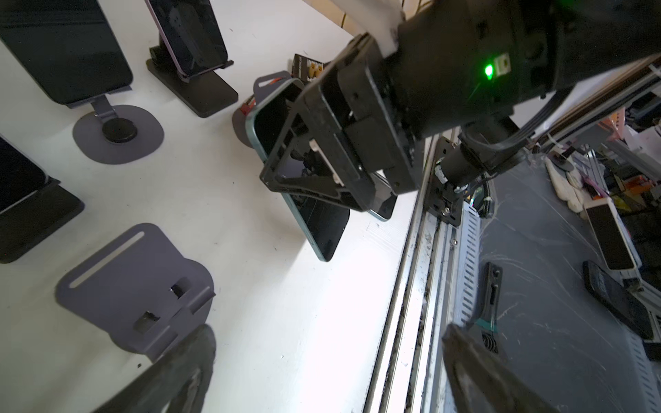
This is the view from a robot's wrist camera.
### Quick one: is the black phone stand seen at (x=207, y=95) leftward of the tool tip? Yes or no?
Yes.

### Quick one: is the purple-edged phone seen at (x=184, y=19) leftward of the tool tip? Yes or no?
Yes.

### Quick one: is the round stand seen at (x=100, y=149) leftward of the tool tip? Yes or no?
Yes.

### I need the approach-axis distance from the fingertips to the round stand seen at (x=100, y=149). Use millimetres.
204 mm forward.

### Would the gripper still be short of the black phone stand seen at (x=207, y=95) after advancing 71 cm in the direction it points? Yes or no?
No.

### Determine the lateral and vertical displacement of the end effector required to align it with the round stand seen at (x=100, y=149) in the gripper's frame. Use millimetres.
260 mm left / 23 mm up.

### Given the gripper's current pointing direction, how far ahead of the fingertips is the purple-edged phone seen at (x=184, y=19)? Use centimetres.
Approx. 27 cm.

